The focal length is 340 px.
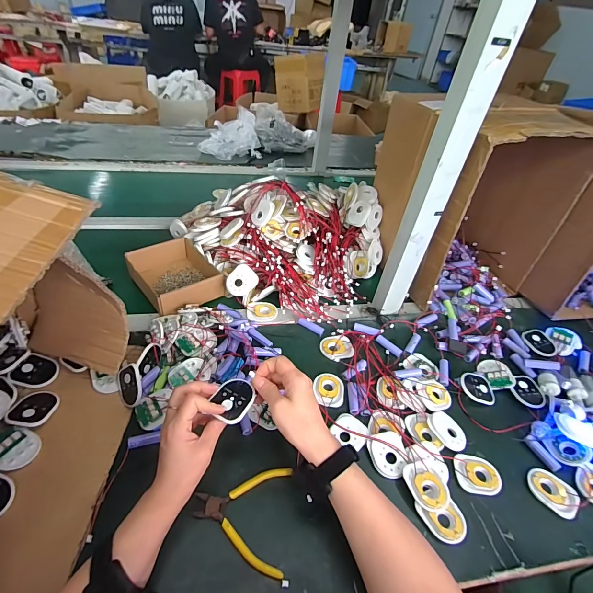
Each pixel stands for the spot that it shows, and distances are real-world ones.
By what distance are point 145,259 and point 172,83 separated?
2260 millimetres

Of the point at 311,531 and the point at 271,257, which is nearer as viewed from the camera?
the point at 311,531

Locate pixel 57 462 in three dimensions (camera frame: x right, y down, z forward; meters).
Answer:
(-0.295, 0.206, 0.410)

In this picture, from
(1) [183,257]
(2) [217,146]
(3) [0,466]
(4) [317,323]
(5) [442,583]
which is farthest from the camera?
(2) [217,146]

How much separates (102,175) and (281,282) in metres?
0.76

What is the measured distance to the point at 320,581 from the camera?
361mm

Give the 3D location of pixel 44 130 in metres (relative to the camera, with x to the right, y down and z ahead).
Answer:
(-0.920, -0.606, 1.231)

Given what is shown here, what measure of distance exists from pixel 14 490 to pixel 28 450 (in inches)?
1.79

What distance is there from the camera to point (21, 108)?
5.584 feet

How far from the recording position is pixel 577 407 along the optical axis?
52.3 cm

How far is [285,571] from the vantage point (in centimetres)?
36.3

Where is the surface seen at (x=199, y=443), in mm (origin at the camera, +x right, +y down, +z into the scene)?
(-108, 164, 374)

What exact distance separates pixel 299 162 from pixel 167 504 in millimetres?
1199

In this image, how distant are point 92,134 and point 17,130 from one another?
274 mm

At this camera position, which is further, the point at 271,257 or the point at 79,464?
the point at 271,257

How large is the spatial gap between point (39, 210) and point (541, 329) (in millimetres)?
808

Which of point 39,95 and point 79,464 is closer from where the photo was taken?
point 79,464

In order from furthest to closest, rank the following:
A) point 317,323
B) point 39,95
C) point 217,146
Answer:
point 39,95
point 217,146
point 317,323

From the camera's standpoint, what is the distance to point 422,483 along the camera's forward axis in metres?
0.43

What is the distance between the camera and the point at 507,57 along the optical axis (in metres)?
0.41

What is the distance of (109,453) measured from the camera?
42.9 cm

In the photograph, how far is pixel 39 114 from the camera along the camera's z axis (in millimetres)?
1719

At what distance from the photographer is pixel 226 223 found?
0.72m
